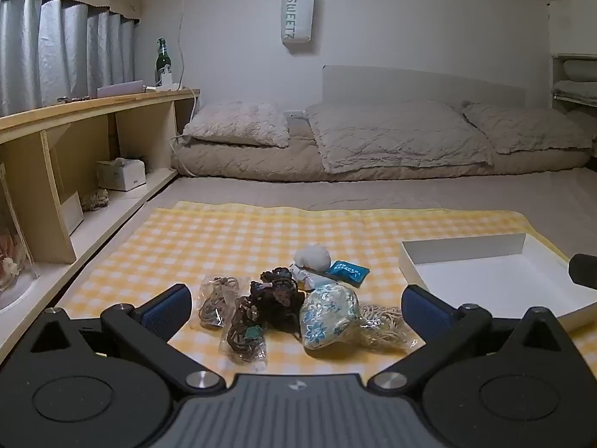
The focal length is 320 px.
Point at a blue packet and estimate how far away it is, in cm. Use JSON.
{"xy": [348, 272], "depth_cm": 55.7}
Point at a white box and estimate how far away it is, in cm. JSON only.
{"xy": [123, 173], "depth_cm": 85.3}
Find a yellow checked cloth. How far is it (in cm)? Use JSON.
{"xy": [186, 243], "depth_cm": 64.7}
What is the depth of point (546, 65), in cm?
129.4
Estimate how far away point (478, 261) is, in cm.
57.3
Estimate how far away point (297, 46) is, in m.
1.301
